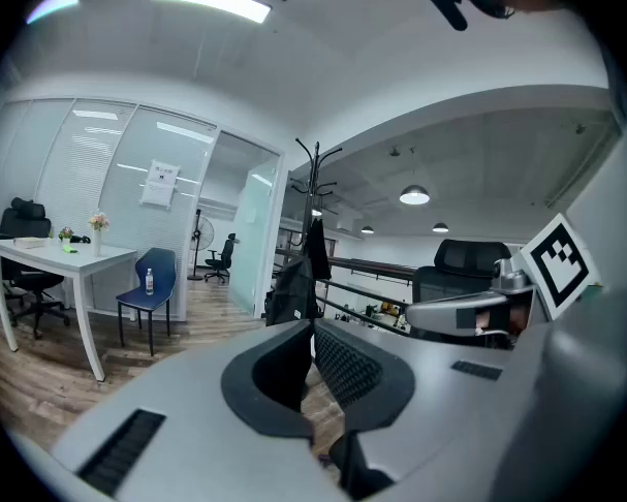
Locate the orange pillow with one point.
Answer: No orange pillow in view.
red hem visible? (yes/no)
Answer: No.
Depth check: is the spot at x=375, y=132 in front of the spot at x=251, y=136 from the camera's point of view? (yes/no)
Answer: Yes.
From the camera's viewpoint, is the spot at x=195, y=153 closer in than the spot at x=260, y=150? (yes/no)
Answer: Yes.
Find a rack and give the pixel.
Answer: x=312, y=186
